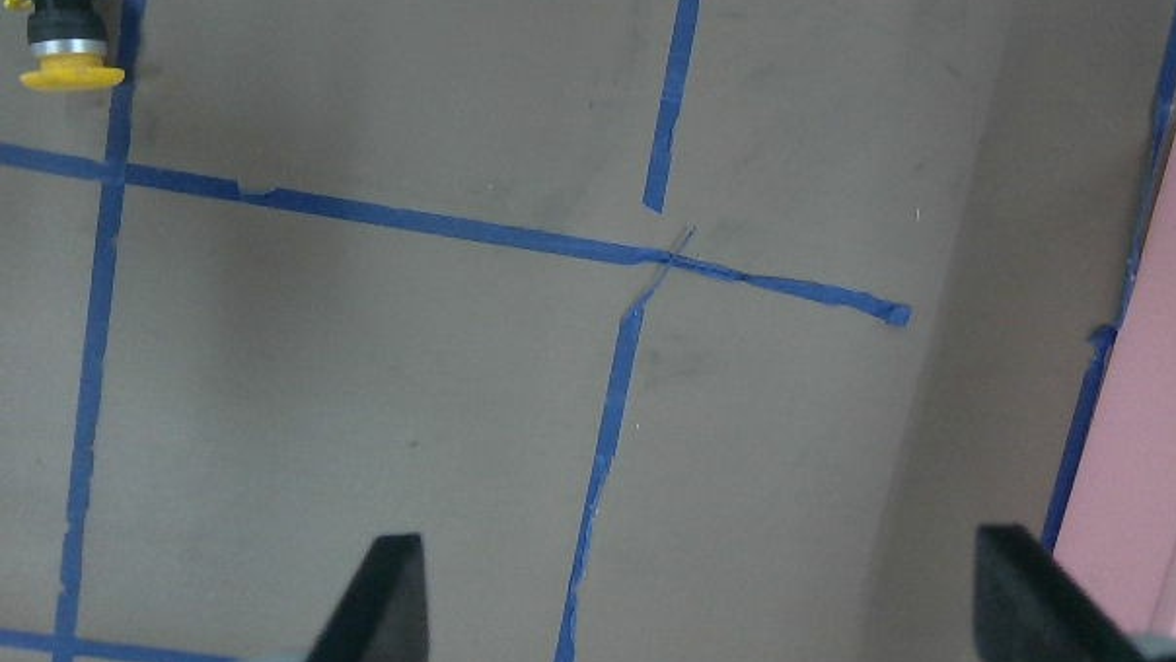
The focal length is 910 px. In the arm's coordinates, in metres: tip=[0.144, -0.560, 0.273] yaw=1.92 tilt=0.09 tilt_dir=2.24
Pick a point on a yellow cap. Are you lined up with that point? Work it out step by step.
Yellow cap: pixel (67, 71)
Spot straight below the gripper: (609, 304)
Error right in the image ≈ -0.221 m
Error up in the image ≈ 0.110 m
Image right, in the arm's axes = (cos(yaw), sin(yaw)) = (cos(1.92), sin(1.92)) = (-0.342, 0.940)
Image up, in the arm's axes = (-sin(yaw), cos(yaw)) = (-0.940, -0.342)
Move = error right · image right + error up · image up = -0.221 · (-0.342, 0.940) + 0.110 · (-0.940, -0.342) = (-0.028, -0.245) m
Goal = tip + move = (0.144, -0.560) + (-0.028, -0.245) = (0.116, -0.805) m
Distance to move = √((-0.028)² + (-0.245)²) = 0.247 m
Lined up (within 0.02 m)? 0.247 ≥ 0.02, so no
